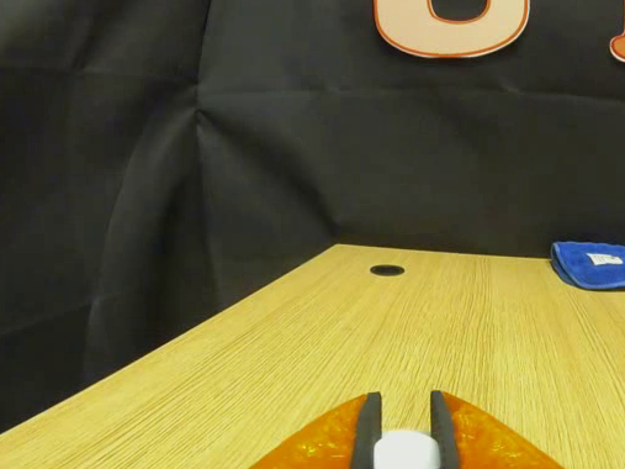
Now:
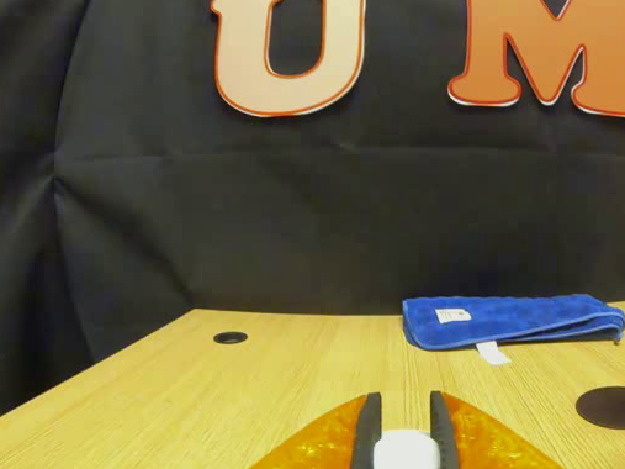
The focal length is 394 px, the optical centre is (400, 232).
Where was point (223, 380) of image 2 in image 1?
[398, 309]
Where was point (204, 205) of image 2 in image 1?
[362, 141]
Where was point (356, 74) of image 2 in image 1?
[523, 24]
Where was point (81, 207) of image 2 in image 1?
[226, 140]
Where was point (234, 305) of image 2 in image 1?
[381, 241]
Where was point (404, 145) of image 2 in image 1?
[569, 94]
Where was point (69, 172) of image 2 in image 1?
[214, 104]
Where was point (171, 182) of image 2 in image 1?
[328, 117]
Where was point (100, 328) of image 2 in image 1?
[235, 262]
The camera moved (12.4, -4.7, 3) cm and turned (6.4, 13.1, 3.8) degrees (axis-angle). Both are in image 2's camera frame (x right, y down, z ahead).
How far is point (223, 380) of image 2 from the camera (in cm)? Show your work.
In image 1: (398, 309)
Lens distortion: too large to triangulate
Depth by eye ≈ 43.9 cm
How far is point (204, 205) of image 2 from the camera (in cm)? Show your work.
In image 1: (362, 141)
Lens distortion: too large to triangulate
Depth by eye ≈ 68.5 cm
